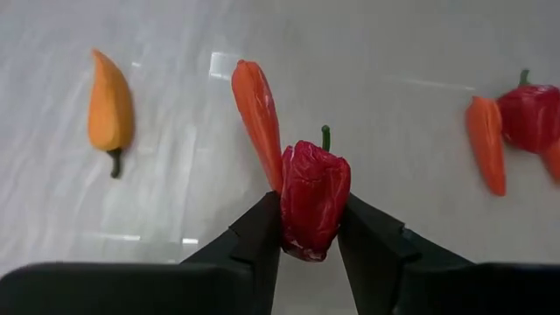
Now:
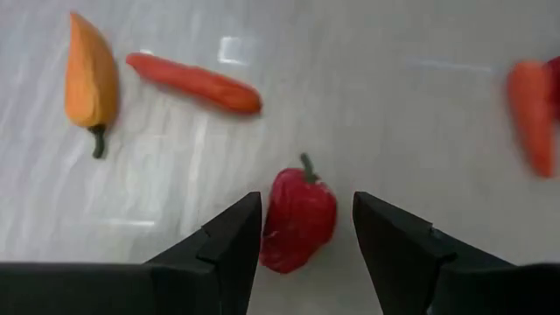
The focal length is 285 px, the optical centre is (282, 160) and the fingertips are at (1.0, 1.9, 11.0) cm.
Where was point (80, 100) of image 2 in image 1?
[102, 127]
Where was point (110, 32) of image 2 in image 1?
[125, 66]
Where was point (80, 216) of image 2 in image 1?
[97, 230]
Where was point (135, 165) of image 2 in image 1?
[146, 184]
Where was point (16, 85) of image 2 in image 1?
[43, 112]
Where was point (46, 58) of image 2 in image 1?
[70, 89]
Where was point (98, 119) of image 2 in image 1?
[117, 144]
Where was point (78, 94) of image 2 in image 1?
[100, 122]
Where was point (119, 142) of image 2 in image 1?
[133, 162]
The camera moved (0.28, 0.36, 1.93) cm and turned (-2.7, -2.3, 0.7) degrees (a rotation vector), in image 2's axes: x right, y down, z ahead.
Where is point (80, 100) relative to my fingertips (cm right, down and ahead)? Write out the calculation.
Match in image 1: (102, 127)
Lens distortion: small
Without the rotation = (102, 127) rotated by (2.7, 2.3, -0.7) degrees = (116, 116)
Disparity in x = 116 - 80 = 36 px
Pixels from centre = 116 - 282 = -166 px
Depth = (focal length × move right - pixels from centre × move ahead) / disparity = (285 × 0.28 - (-166) × 1.93) / 36 = (79.8 - (-320.38)) / 36 = 400.18 / 36 = 11.1 cm
Right of the camera = (x - centre x) × depth / focal length = (80 - 282) × 11.1 / 285 = -7.9 cm
Down from the camera = (y - centre y) × depth / focal length = (100 - 160) × 11.1 / 285 = -2.3 cm
Offset = (right, down, depth) - fingertips = (-7.9, -2.3, 11.1) - (1.0, 1.9, 11.0) = (-8.9, -4.2, 0.1) cm
Between the fingers? no
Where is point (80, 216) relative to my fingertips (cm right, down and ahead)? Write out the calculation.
Match in image 1: (97, 230)
Lens distortion: small
Without the rotation = (97, 230) rotated by (2.7, 2.3, -0.7) degrees = (115, 216)
Disparity in x = 115 - 80 = 35 px
Pixels from centre = 115 - 282 = -167 px
Depth = (focal length × move right - pixels from centre × move ahead) / disparity = (285 × 0.28 - (-167) × 1.93) / 35 = (79.8 - (-322.31)) / 35 = 402.11 / 35 = 11.5 cm
Right of the camera = (x - centre x) × depth / focal length = (80 - 282) × 11.5 / 285 = -8.2 cm
Down from the camera = (y - centre y) × depth / focal length = (216 - 160) × 11.5 / 285 = 2.3 cm
Offset = (right, down, depth) - fingertips = (-8.2, 2.3, 11.5) - (1.0, 1.9, 11.0) = (-9.2, 0.4, 0.5) cm
Between the fingers? no
